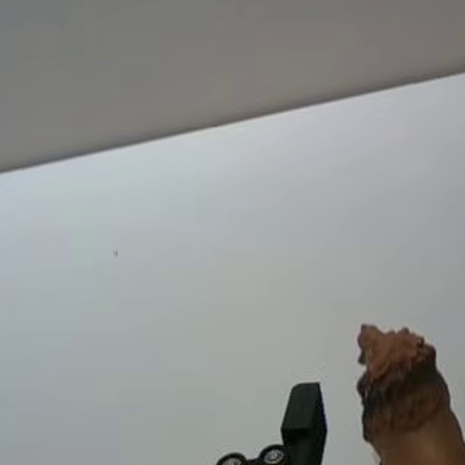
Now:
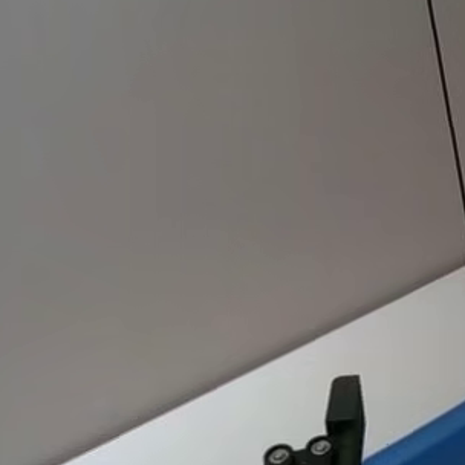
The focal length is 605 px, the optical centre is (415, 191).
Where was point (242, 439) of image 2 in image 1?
[441, 120]
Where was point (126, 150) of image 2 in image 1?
out of view
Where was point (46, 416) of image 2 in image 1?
[274, 60]
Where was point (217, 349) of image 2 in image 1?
[425, 42]
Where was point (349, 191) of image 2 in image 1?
out of view
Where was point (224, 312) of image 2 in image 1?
[439, 6]
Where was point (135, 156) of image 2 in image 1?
out of view
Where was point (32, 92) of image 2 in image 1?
out of view
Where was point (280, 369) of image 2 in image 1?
out of view
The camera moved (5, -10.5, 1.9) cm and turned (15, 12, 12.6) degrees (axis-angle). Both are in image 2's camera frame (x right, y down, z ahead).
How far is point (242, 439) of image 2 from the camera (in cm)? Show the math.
In image 1: (441, 120)
Lens distortion: small
Corrected for the turn = (441, 120) rotated by (-15, -12, -12.6) degrees = (315, 289)
Shift in y = 289 - 439 = -150 px
Pixels from centre = 289 - 191 = 98 px
Depth = (focal length * move down - pixels from centre * move ahead) / shift = (605 * (-10.5) - 98 * 1.9) / (-150) = (-6352.5 - 186.2) / (-150) = -6538.7 / (-150) = 43.6 cm
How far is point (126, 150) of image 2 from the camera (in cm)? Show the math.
In image 1: out of view, so can't triangulate
Estimated depth ~ 40.6 cm
